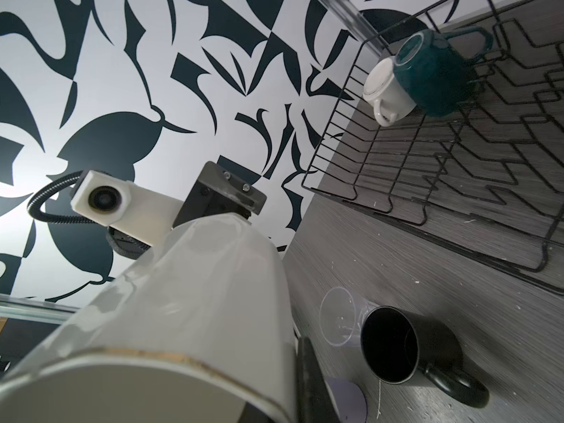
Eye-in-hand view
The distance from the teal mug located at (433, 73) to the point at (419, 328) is 32.2 centimetres.
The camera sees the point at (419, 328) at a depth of 26.5 centimetres.
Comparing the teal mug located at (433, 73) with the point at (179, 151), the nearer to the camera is the teal mug located at (433, 73).
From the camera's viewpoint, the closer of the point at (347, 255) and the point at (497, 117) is the point at (497, 117).
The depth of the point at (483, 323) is 28.1 centimetres.
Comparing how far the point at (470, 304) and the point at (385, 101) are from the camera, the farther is the point at (385, 101).
